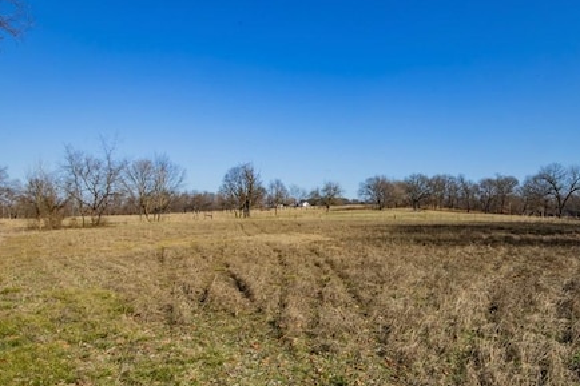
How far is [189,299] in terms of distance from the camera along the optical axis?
10763mm

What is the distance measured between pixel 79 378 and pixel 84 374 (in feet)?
0.54

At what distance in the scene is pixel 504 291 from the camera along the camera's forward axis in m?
10.0

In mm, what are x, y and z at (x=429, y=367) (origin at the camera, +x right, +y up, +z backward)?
(2351, -2953, -5881)

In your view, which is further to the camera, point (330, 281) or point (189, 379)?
point (330, 281)

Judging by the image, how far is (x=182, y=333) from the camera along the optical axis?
8.14 metres

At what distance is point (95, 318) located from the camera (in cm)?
891

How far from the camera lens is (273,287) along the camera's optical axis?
1201 centimetres

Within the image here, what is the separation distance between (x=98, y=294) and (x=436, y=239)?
1995cm

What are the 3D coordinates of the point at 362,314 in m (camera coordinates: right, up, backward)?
(1.84, -3.07, -9.00)

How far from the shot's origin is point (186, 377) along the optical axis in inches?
237

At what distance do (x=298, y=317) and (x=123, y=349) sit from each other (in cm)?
369

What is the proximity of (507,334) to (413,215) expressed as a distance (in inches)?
2419

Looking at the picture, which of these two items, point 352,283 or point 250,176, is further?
point 250,176

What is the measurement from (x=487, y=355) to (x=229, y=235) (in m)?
26.4

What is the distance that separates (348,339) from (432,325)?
1.93 meters

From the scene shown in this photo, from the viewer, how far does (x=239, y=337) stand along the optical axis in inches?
310

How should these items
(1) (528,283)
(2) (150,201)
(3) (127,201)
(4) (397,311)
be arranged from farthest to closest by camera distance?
(3) (127,201) > (2) (150,201) > (1) (528,283) > (4) (397,311)

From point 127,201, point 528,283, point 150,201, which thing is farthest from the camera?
point 127,201

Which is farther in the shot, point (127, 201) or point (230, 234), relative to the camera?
point (127, 201)

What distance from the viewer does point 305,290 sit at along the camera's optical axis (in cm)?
1131

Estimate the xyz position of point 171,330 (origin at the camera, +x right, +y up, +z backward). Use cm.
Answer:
(-260, -309, -833)

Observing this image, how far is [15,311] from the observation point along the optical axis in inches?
370
